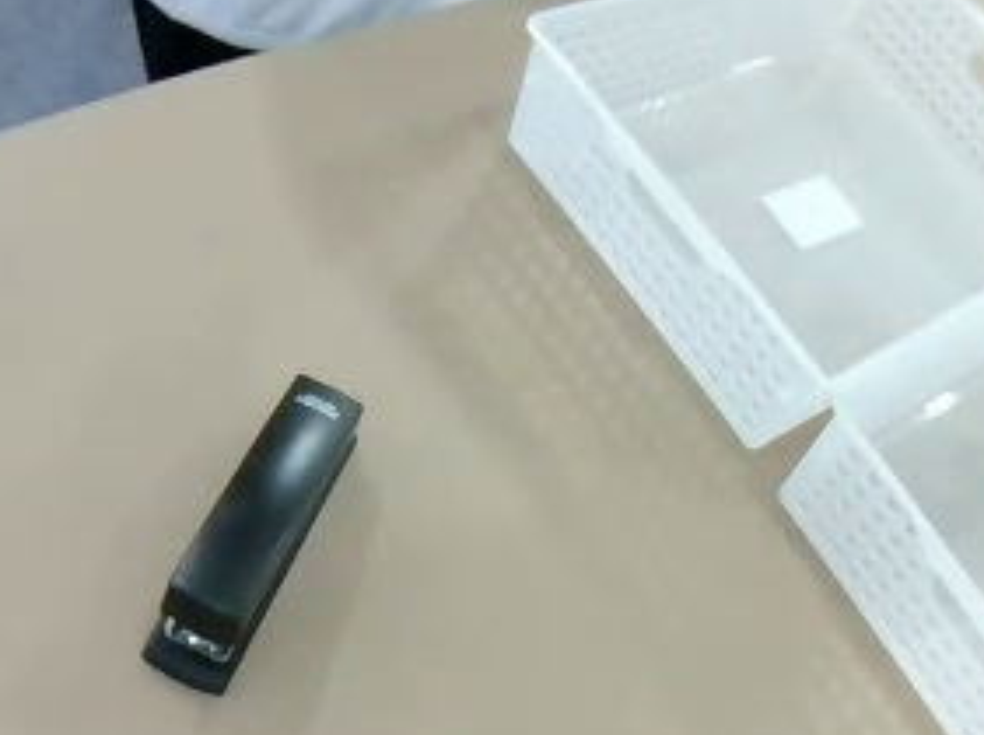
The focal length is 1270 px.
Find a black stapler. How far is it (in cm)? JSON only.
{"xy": [243, 554], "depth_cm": 41.4}
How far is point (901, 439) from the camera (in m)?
0.572
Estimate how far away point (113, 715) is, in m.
0.433
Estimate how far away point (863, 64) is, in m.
0.691
